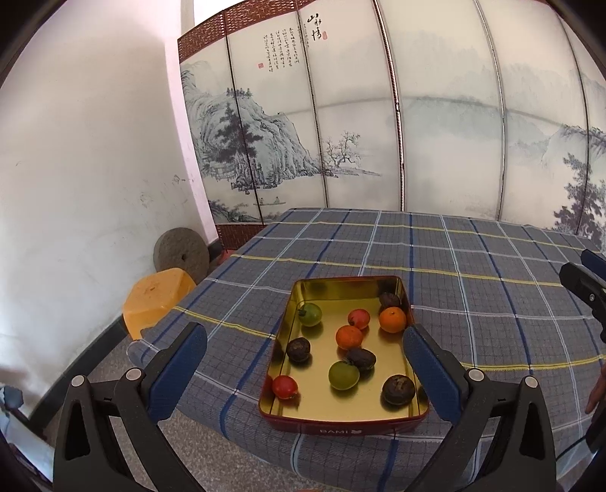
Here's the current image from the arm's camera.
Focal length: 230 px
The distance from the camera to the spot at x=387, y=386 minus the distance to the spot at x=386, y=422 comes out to 0.058 meters.
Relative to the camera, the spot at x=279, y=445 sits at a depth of 0.198 meters.
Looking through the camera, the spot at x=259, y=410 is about 0.197 meters away.
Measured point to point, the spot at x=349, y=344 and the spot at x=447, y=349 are 0.146 meters apart.
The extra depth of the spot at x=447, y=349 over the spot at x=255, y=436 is 0.056 meters.
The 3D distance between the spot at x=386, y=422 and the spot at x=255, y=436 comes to 0.153 meters.
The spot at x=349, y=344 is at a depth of 0.288 meters.
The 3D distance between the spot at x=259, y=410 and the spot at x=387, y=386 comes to 0.144 meters.
